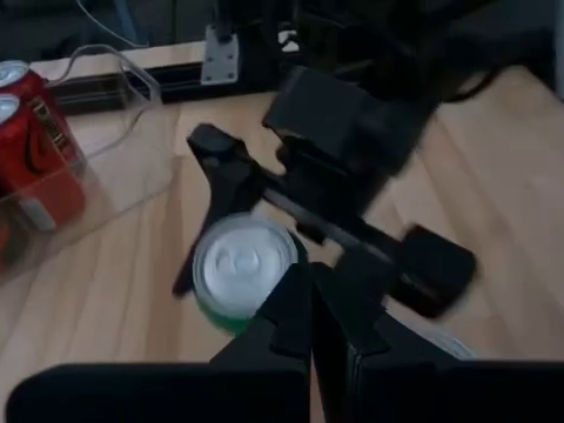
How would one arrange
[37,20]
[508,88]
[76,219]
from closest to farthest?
[76,219], [508,88], [37,20]

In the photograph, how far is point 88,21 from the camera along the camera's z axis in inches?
108.22

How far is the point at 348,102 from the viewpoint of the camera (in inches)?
6.87

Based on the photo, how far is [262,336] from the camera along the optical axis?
2.53 inches

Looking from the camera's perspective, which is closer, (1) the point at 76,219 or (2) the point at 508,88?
(1) the point at 76,219

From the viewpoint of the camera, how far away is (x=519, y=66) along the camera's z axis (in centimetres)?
53.3

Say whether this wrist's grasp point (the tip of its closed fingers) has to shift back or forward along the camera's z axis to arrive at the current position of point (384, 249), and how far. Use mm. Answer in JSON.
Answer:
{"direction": "forward", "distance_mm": 85}

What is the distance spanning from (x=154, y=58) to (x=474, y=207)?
1.730 feet

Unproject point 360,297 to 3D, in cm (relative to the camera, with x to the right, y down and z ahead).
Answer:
(1.7, 1.8, 8.2)

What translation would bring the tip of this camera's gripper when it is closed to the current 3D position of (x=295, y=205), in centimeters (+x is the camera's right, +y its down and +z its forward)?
(0.2, -2.4, 11.7)

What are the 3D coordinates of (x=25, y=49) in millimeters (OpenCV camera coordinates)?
(-1824, -1147, 2619)

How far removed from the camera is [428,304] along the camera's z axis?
7.77 inches

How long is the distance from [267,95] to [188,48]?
0.204 meters

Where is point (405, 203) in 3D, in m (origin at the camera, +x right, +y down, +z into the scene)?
(0.122, -0.007, 0.380)

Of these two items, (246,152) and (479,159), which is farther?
(479,159)

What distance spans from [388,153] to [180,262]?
9.25 inches

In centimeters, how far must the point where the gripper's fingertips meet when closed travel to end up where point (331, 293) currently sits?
2.7

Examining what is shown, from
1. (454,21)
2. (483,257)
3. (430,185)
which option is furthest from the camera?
(430,185)

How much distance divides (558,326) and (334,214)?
0.210 meters

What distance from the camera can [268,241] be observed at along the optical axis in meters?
0.172

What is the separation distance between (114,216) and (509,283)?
37.4 cm

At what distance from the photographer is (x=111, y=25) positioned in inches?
99.85

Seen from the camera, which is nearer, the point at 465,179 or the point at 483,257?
the point at 483,257

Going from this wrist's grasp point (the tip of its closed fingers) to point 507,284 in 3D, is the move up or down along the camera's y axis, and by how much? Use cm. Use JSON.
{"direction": "down", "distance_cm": 4.0}

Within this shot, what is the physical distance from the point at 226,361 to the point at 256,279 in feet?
0.355

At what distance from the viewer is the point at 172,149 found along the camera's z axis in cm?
41.9

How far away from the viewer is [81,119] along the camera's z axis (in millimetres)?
514
